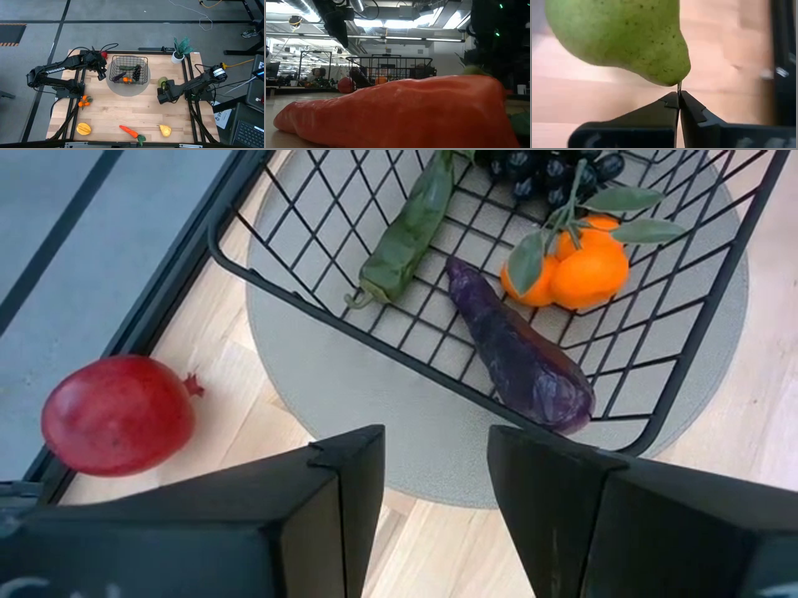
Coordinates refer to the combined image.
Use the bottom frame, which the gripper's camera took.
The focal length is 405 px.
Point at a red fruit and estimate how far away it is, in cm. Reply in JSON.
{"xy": [118, 414], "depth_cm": 23.8}
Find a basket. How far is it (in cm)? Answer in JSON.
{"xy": [312, 307], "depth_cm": 18.8}
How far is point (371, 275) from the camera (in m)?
0.298
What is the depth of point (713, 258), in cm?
31.9
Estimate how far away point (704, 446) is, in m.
0.276
